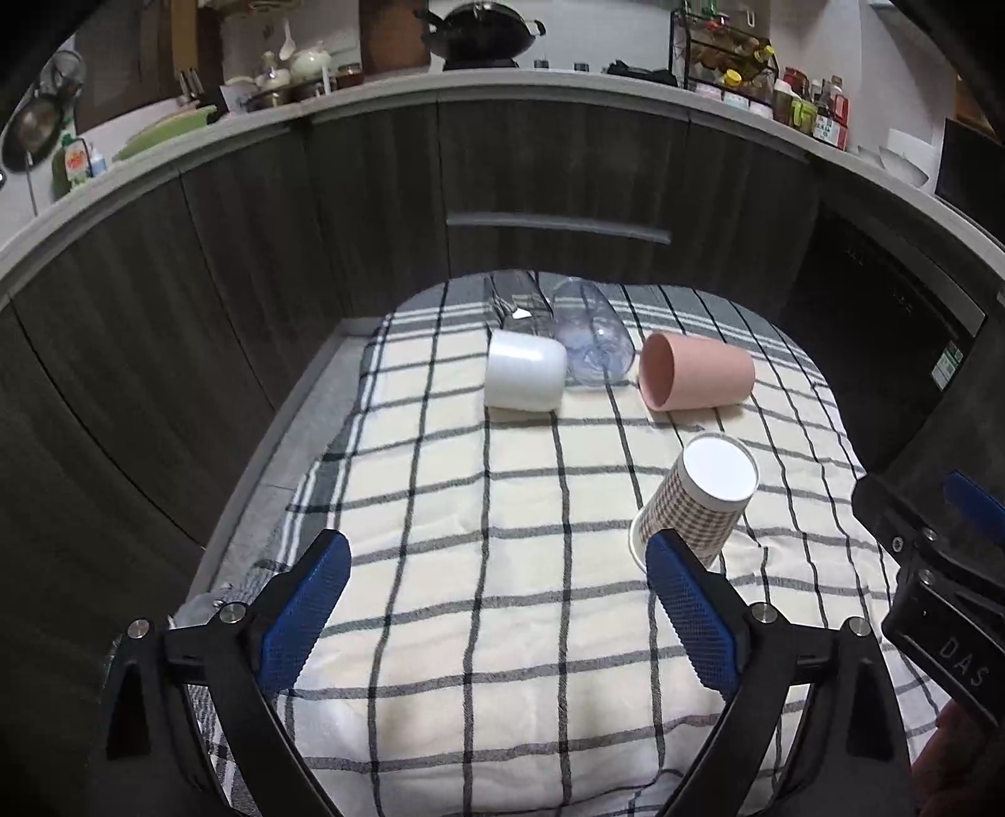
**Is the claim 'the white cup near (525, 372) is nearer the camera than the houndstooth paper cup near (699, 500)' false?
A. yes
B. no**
A. yes

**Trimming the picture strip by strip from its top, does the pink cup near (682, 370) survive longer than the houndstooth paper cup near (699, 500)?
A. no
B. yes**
A. no

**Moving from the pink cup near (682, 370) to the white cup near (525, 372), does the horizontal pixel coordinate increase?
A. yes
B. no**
B. no

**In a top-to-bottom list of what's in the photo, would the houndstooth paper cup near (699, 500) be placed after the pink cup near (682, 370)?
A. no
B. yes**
B. yes

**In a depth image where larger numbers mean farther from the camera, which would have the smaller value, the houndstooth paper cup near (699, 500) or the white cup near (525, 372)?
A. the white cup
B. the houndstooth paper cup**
B. the houndstooth paper cup

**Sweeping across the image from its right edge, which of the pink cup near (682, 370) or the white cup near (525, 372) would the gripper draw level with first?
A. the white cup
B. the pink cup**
B. the pink cup

